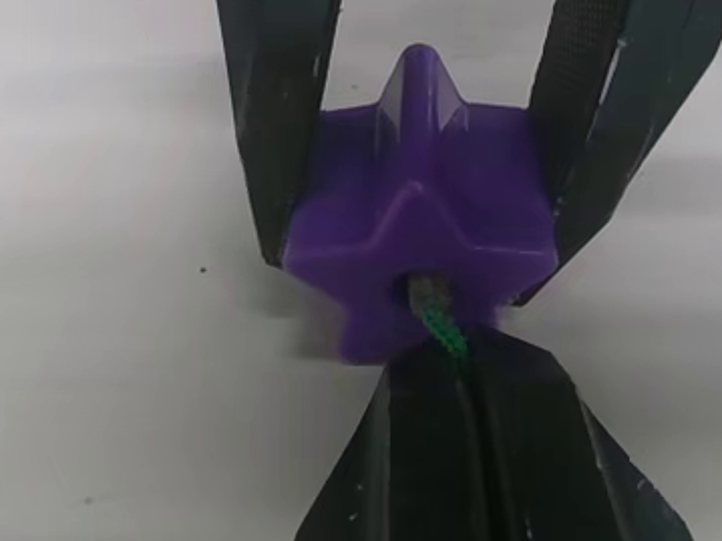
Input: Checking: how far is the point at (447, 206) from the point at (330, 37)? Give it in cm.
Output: 2.2 cm
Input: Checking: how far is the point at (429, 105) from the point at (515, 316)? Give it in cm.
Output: 3.4 cm
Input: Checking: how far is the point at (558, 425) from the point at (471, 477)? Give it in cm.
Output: 1.0 cm
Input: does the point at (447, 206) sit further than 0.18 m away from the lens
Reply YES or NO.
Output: NO
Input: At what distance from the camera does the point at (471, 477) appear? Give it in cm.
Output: 6.5 cm
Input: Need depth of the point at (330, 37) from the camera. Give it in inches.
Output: 3.4 in
